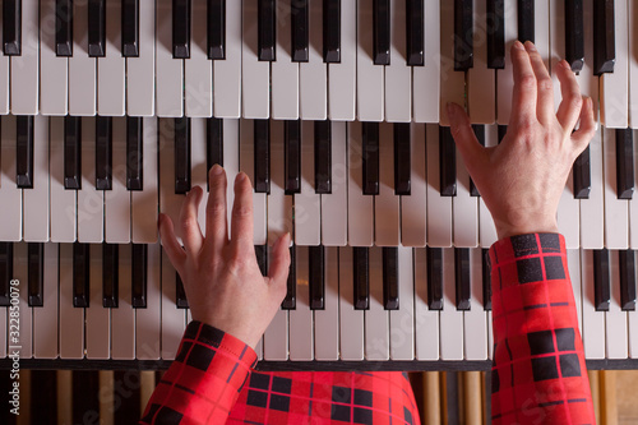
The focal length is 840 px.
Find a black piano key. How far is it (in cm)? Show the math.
Location: (181, 155)
Edges: (181, 193), (183, 116)
Apparent size = sqrt((183 - 181)^2 + (193 - 116)^2) = 77 px
True size ≈ 6.7 cm
Distance from the camera = focal length * true size / apparent size = 840 * 6.7 / 77 = 73.1 cm
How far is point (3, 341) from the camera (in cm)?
76.2
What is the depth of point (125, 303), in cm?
76.2
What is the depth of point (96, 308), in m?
0.761
